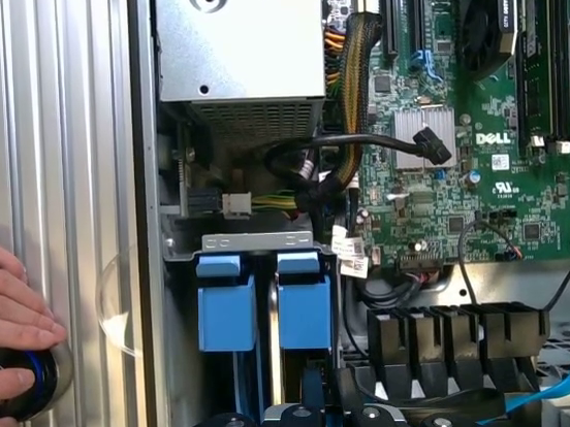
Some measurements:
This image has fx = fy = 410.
Is the distance from the camera to the surface at column 92, row 202 smaller than the distance from the camera to the surface at column 139, row 124? Reply YES or NO.
NO

Relative to the camera, is the surface at column 273, row 162 nearer than the surface at column 105, row 283? Reply YES or NO.
YES

What's the camera depth reading for the surface at column 322, row 37? Answer in millimeters.
158 mm

Would you say the surface at column 273, row 191 sits under 800 mm away from the camera? Reply YES or NO.
YES

The surface at column 102, row 94 is how far from the camera? Answer in millimeters.
332 mm

